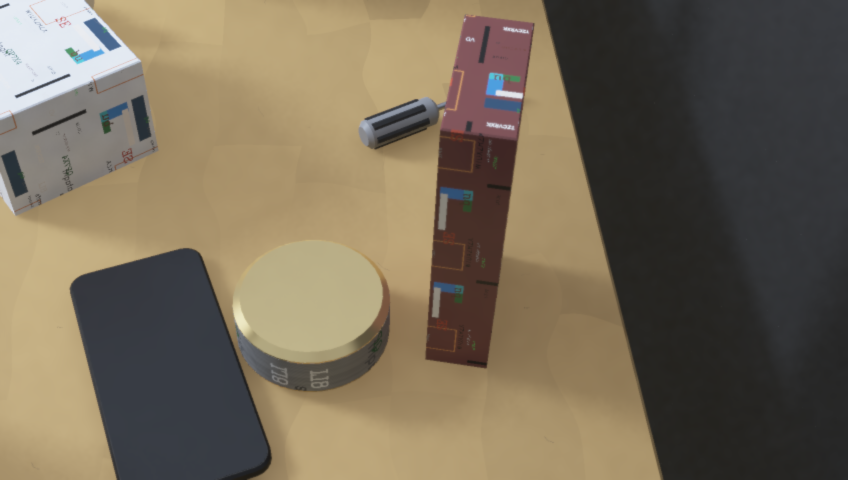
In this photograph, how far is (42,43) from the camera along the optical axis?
670 millimetres

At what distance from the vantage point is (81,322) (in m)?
0.616

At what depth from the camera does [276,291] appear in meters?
0.602

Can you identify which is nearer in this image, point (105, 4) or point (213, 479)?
point (213, 479)

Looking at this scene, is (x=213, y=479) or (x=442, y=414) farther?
(x=442, y=414)

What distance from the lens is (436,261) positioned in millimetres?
554

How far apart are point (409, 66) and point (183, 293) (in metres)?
0.250

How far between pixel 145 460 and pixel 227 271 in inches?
5.29

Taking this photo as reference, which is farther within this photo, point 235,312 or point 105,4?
point 105,4

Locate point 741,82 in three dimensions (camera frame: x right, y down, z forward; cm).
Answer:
(21.1, -10.5, 74.0)

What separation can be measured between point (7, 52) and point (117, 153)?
0.286 ft

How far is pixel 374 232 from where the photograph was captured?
0.680 meters

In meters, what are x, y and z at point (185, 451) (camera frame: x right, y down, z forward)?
(-0.121, 0.107, 0.565)

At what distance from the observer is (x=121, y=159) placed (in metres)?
0.703

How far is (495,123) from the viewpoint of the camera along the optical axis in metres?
0.492

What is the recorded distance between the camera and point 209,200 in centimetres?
69.2

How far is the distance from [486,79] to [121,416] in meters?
0.257
